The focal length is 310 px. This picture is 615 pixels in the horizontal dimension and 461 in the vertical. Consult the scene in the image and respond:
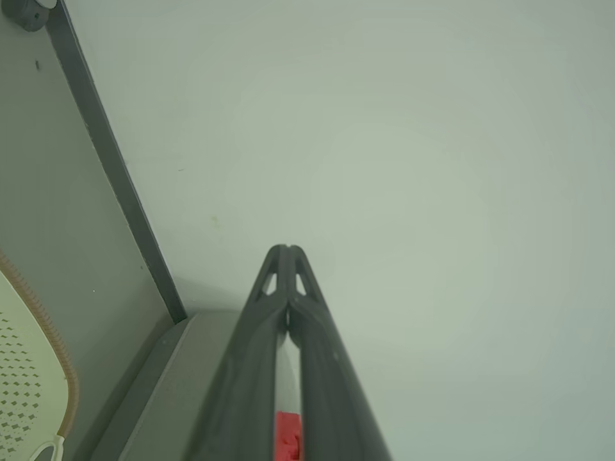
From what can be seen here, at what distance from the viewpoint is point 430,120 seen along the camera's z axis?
555mm

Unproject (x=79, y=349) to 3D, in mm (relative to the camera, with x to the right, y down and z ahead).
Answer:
(-426, 222, 533)

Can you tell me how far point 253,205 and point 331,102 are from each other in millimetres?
243

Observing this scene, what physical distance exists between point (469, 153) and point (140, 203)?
0.646m

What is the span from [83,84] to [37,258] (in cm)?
32.0

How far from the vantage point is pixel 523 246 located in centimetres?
61.6

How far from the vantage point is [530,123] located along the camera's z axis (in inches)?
21.28

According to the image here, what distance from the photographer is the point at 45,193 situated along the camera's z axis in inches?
19.51

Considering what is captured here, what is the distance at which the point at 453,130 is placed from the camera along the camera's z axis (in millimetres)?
559

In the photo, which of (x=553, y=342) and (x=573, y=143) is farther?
(x=553, y=342)

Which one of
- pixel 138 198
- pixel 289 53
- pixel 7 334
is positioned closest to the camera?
pixel 7 334

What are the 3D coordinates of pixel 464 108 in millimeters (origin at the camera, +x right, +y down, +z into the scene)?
(262, -204, 543)

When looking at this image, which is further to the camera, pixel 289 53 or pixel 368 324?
pixel 368 324

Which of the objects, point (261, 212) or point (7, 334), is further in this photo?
point (261, 212)

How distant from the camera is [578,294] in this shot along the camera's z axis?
0.631m

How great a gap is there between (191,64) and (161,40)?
0.058m

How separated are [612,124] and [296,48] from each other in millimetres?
523

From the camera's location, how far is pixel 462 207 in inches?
23.65

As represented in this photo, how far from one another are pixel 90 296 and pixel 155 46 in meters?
0.478

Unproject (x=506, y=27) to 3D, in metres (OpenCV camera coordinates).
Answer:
(0.300, -0.306, 0.488)

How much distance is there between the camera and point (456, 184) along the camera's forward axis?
0.591m

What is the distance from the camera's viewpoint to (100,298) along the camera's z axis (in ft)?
1.980

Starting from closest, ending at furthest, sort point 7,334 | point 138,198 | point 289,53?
point 7,334 < point 289,53 < point 138,198
